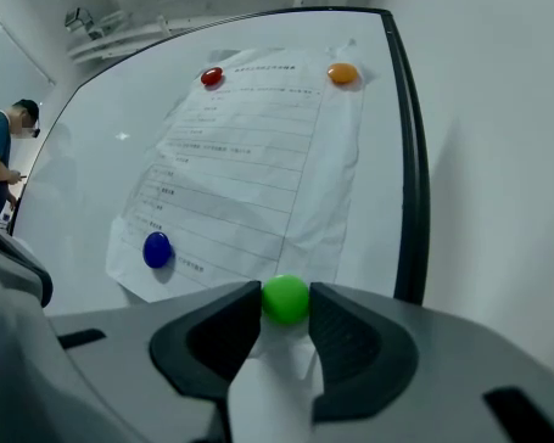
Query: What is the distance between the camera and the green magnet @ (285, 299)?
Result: approx. 119 mm
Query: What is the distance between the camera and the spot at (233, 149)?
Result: approx. 147 mm
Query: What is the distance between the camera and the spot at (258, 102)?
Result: approx. 153 mm
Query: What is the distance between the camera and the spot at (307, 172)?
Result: approx. 128 mm
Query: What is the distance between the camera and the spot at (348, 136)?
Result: approx. 126 mm
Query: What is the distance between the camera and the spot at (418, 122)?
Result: approx. 115 mm
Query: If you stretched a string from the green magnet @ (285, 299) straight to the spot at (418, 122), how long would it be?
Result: approx. 173 mm
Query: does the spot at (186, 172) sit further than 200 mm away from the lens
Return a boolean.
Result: false
